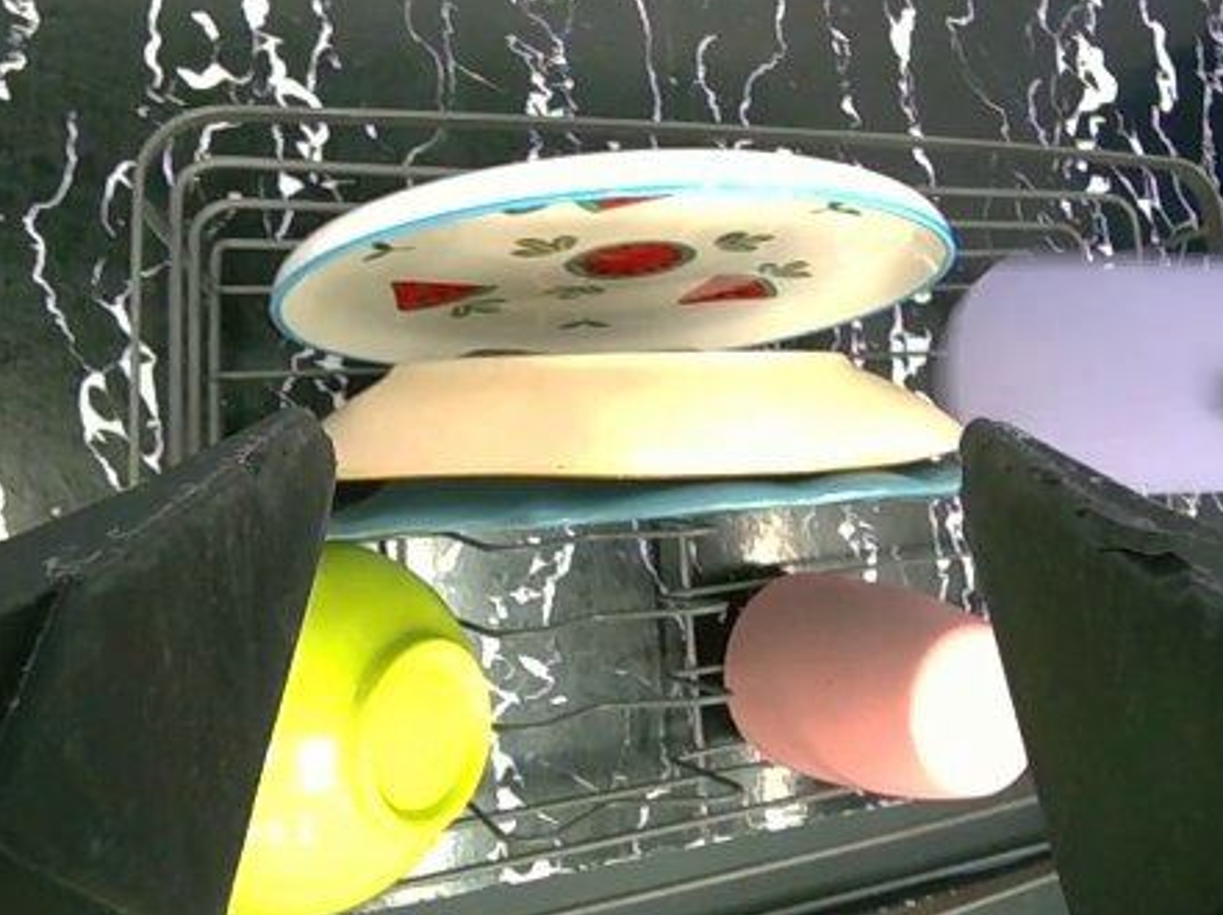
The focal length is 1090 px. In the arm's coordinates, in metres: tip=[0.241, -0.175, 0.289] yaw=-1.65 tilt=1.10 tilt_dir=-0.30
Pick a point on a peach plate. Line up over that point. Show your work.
Peach plate: at (630, 417)
Spot straight below the gripper: (481, 468)
Offset right in the picture ~ 0.031 m
Offset up in the picture ~ 0.013 m
Picture right, in the arm's axes = (cos(yaw), sin(yaw)) = (cos(-1.65), sin(-1.65)) = (-0.079, -0.997)
Picture up, in the arm's axes = (-sin(yaw), cos(yaw)) = (0.997, -0.079)
Move = offset right * picture right + offset up * picture up = 0.031 * (-0.079, -0.997) + 0.013 * (0.997, -0.079) = (0.011, -0.032) m
New position = tip + move = (0.241, -0.175) + (0.011, -0.032) = (0.252, -0.207) m
Distance to move = sqrt(0.011**2 + (-0.032)**2) = 0.034 m
Lined up already (within 0.02 m)? 0.034 >= 0.02, so no
